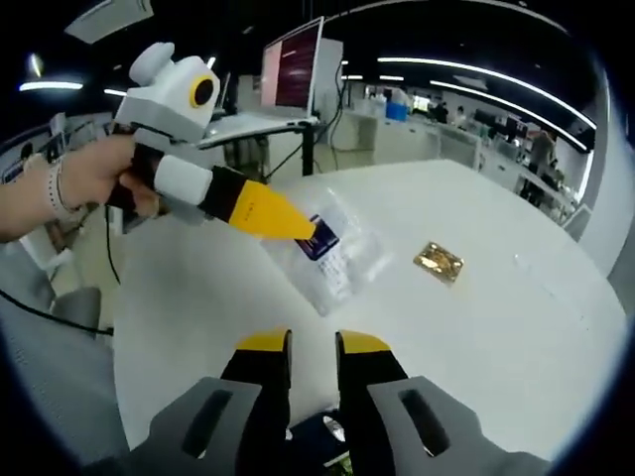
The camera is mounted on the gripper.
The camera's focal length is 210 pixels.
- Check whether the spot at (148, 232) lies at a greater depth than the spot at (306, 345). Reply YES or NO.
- YES
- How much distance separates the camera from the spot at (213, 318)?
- 7.2 in
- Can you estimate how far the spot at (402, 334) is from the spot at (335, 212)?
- 5.3 in
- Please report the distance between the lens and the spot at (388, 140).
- 93.2 in
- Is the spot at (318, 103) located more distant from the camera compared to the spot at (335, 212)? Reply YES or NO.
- YES
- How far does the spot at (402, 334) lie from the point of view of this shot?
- 6.8 in
